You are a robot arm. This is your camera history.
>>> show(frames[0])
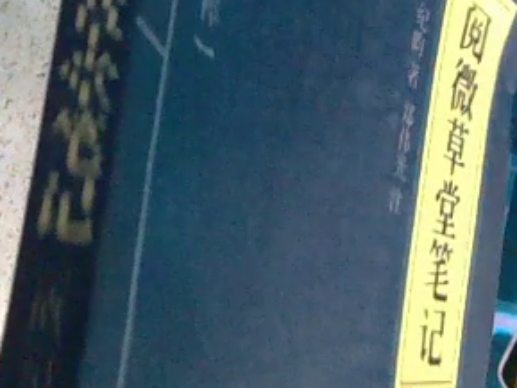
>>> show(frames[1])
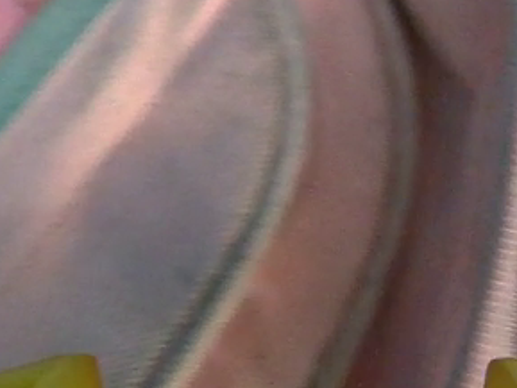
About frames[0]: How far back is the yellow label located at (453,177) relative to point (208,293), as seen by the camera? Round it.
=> 2 inches
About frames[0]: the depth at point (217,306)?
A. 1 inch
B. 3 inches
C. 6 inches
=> B
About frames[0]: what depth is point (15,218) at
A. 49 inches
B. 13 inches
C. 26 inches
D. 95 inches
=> B
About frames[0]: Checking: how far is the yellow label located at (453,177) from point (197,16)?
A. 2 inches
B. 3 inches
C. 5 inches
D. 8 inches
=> B
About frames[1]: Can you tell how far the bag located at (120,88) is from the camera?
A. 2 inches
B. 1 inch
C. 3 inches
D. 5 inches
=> D
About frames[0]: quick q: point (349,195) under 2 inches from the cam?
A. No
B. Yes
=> A
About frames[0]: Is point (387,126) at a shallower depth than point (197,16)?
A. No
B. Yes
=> A
